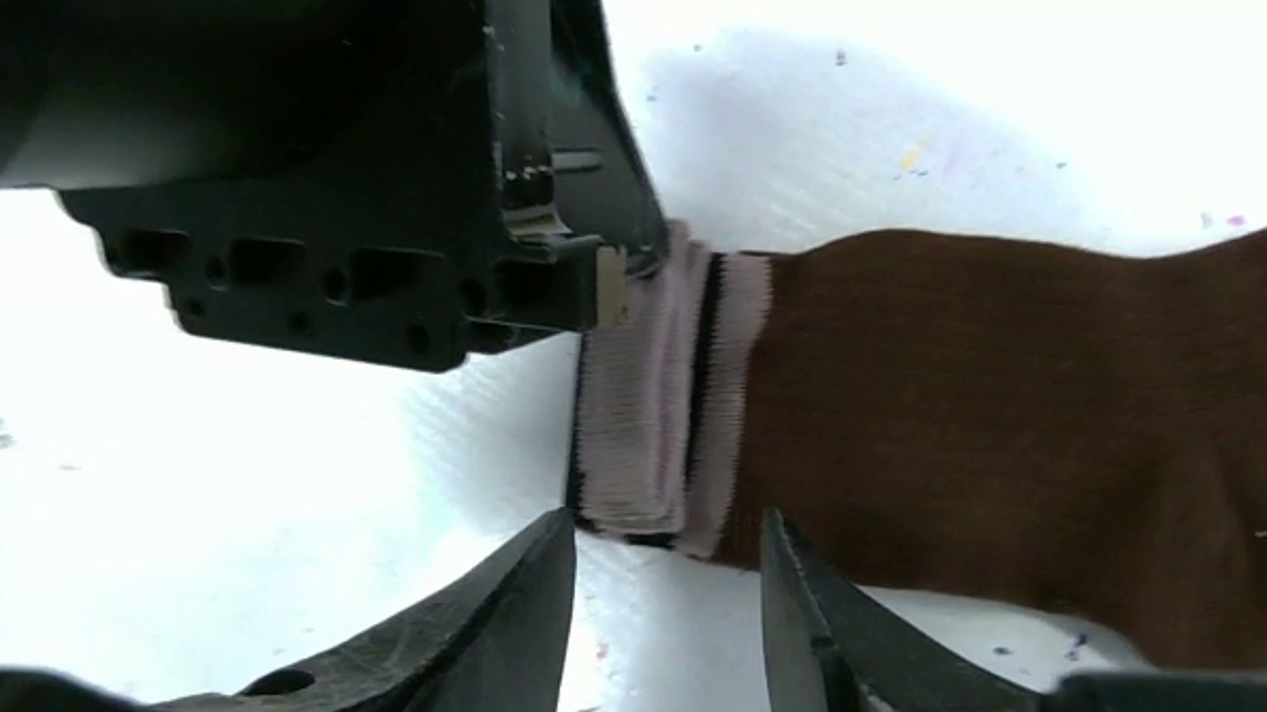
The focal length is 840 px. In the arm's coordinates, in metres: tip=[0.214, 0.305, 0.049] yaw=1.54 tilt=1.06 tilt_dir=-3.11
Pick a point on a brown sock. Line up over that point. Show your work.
Brown sock: pixel (1116, 441)
Where the gripper would land: (690, 544)
Error right in the image ≈ 0.091 m
Error up in the image ≈ 0.022 m
Image right, in the arm's axes = (cos(yaw), sin(yaw)) = (cos(1.54), sin(1.54)) = (0.031, 1.000)
Image up, in the arm's axes = (-sin(yaw), cos(yaw)) = (-1.000, 0.031)
Move = error right × image right + error up × image up = 0.091 × (0.031, 1.000) + 0.022 × (-1.000, 0.031) = (-0.019, 0.092) m
Target = tip + move = (0.214, 0.305) + (-0.019, 0.092) = (0.195, 0.397) m
Distance to move = √((-0.019)² + 0.092²) = 0.094 m
Lined up already (within 0.02 m)? 0.094 ≥ 0.02, so no
